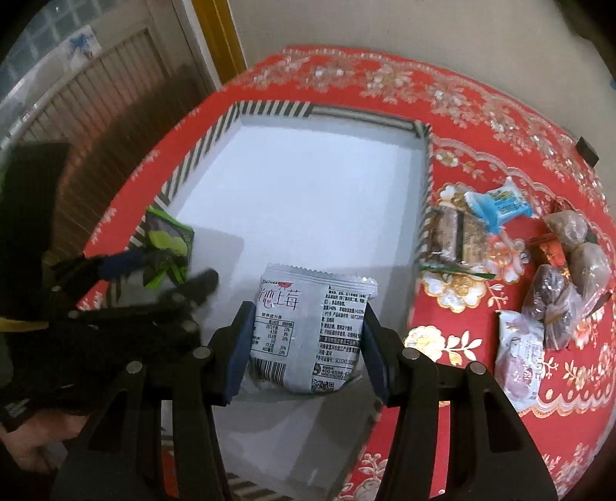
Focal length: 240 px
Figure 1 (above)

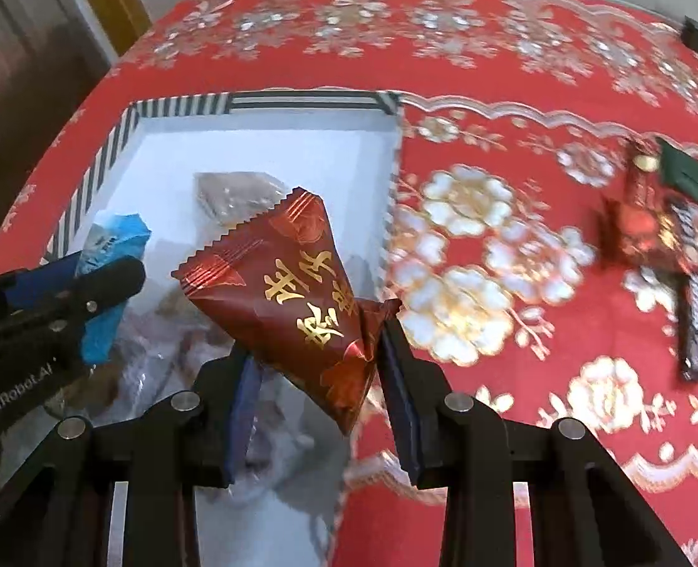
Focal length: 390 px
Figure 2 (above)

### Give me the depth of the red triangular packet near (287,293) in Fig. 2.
Around 3.7 inches.

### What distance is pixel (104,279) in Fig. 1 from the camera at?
I'd estimate 5.2 inches.

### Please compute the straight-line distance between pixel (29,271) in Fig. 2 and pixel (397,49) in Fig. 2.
They're about 13.3 inches apart.

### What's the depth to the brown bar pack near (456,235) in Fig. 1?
It's roughly 6.0 inches from the lens.

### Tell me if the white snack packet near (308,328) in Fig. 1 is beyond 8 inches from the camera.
No.

